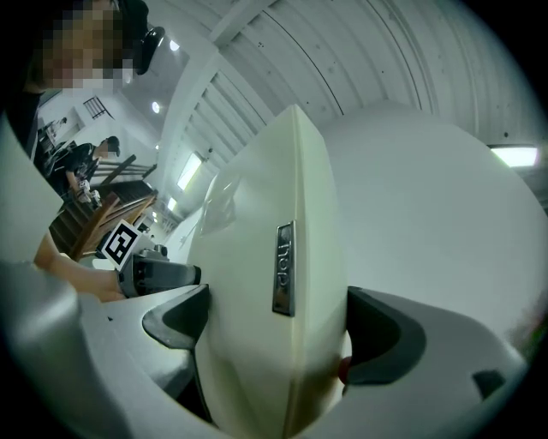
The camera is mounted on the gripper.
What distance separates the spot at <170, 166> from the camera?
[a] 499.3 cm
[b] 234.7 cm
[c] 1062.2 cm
[b]
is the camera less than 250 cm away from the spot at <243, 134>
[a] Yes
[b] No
[a]
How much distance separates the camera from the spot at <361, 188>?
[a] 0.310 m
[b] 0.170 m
[a]
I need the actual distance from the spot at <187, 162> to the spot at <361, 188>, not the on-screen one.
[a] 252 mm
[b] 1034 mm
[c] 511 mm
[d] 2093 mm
[d]
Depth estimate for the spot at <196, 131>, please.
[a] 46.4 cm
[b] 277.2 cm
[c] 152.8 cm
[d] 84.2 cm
[c]
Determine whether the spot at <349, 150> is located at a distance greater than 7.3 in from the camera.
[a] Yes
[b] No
[a]
